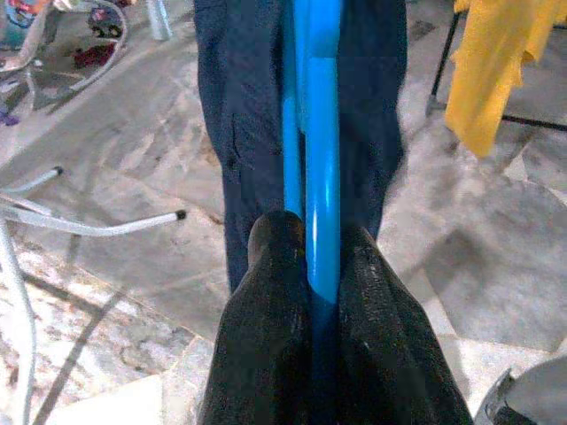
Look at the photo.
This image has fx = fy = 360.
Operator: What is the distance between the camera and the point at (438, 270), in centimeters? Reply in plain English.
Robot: Relative to the camera, the point at (438, 270) sits at a depth of 81.8 cm.
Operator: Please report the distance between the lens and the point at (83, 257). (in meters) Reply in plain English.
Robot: The z-distance from the camera to the point at (83, 257) is 0.901 m.
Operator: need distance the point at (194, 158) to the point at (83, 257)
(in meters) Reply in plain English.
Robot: The distance separating the point at (194, 158) and the point at (83, 257) is roughly 0.398 m.
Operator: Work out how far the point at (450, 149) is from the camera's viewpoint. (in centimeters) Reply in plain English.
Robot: Looking through the camera, the point at (450, 149) is about 104.8 cm away.
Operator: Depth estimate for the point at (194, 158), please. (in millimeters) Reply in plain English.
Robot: The point at (194, 158) appears at a camera distance of 1077 mm.
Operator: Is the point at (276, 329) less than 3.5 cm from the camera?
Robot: no
